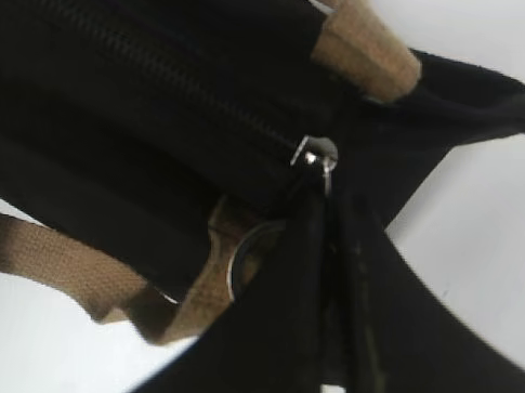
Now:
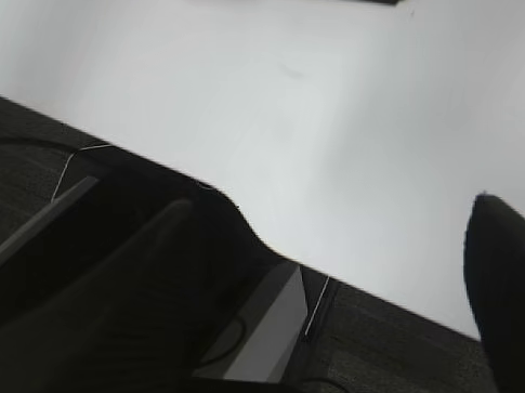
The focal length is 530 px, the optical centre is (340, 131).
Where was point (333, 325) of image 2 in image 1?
out of view
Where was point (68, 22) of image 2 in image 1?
out of view
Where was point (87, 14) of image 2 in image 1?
out of view
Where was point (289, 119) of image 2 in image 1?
out of view
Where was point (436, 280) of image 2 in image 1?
out of view
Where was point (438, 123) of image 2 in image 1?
out of view
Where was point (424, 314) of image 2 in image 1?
out of view
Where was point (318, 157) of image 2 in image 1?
out of view
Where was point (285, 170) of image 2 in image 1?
out of view
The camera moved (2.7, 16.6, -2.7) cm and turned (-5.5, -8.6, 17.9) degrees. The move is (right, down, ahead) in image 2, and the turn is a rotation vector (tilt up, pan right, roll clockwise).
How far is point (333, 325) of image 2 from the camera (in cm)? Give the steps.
Same point in image 1: out of view, so can't triangulate
Depth by eye ≈ 117.4 cm
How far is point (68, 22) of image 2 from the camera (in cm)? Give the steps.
Same point in image 1: out of view, so can't triangulate
Depth by eye ≈ 35.4 cm
